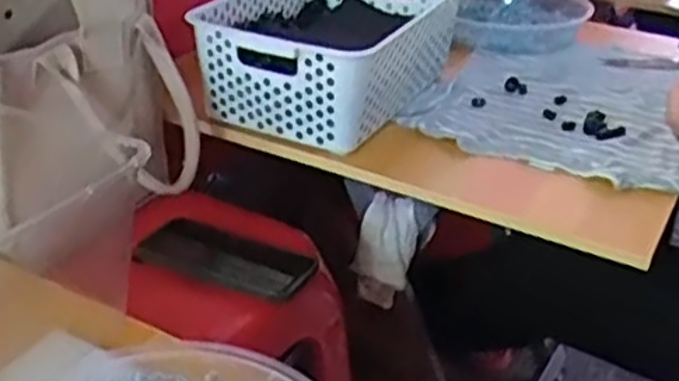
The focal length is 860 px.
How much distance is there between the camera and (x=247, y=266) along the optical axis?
95.6 centimetres

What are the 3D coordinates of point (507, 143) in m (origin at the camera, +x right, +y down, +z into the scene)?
(0.165, -0.046, 0.855)

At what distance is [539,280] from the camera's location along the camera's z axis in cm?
101.7

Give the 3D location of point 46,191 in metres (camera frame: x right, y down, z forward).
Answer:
(-0.254, 0.001, 0.738)

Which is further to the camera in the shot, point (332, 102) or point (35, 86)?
point (332, 102)

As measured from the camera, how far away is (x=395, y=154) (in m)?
0.855

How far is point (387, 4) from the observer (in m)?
1.035

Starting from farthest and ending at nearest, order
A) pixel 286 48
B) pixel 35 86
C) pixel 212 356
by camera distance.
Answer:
1. pixel 286 48
2. pixel 35 86
3. pixel 212 356

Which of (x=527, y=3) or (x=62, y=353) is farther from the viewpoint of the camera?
(x=527, y=3)

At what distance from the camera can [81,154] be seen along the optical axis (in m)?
0.751

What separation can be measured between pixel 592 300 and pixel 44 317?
61.4 cm

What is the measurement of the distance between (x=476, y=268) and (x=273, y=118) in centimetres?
33.3

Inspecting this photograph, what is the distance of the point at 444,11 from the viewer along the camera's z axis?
95.0 cm

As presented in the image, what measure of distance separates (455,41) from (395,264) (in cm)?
27.3

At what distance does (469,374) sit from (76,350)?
2.477ft

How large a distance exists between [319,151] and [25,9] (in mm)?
326

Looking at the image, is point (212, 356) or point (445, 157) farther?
point (445, 157)

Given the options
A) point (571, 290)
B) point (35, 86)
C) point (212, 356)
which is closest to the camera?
point (212, 356)

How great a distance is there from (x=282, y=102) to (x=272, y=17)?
0.554 ft

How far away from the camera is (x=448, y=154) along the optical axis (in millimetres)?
849

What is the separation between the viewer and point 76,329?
27.38 inches

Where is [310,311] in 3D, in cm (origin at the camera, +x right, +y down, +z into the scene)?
(-2.9, 11.9, 85.3)

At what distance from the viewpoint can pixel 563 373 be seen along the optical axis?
123.0 cm
